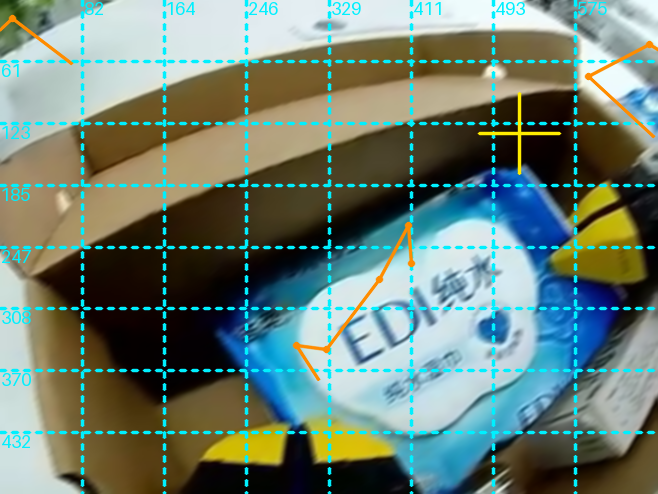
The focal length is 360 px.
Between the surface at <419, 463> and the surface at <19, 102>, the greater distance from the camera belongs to the surface at <19, 102>.
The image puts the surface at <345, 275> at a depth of 14 cm.
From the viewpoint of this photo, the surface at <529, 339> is 13 cm away.
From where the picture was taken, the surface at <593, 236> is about 12 cm away.
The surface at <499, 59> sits 22 cm from the camera.
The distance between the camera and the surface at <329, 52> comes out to 25 cm.
